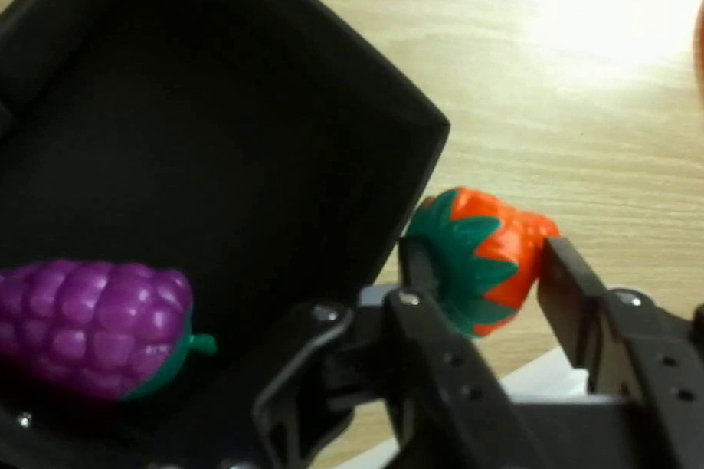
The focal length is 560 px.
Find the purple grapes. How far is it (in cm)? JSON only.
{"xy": [77, 326], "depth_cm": 17.5}
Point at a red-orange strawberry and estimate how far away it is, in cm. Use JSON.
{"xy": [463, 257], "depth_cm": 15.6}
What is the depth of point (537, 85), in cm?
30.8
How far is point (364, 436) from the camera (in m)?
0.255
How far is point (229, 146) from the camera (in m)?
0.240
